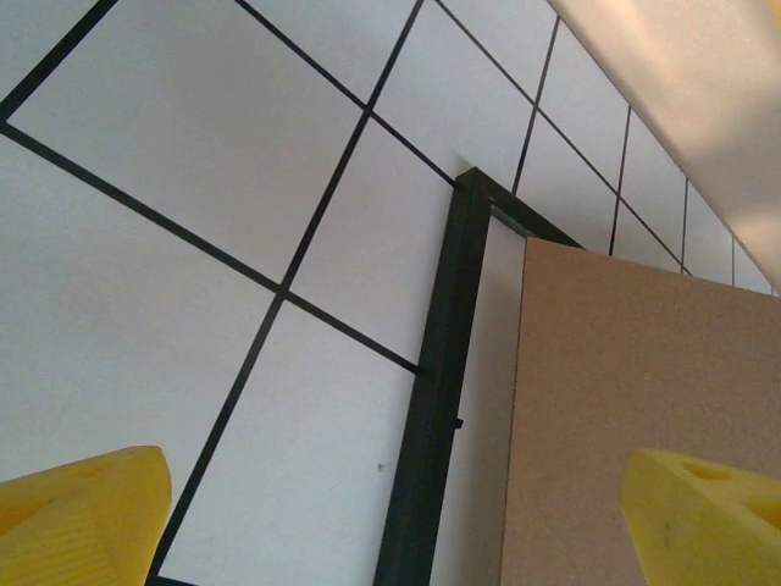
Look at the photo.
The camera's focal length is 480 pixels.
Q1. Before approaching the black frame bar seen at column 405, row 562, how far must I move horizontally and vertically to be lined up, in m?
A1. Right: 0.005m; down: 0.097m.

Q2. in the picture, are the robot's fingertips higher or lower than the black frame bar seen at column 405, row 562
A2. Higher.

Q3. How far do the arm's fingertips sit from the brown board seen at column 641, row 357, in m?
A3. 0.190m.

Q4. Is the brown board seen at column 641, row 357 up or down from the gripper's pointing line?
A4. Down.

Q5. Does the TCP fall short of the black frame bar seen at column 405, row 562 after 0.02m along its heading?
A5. Yes.

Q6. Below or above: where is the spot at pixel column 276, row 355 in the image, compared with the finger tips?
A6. Above.

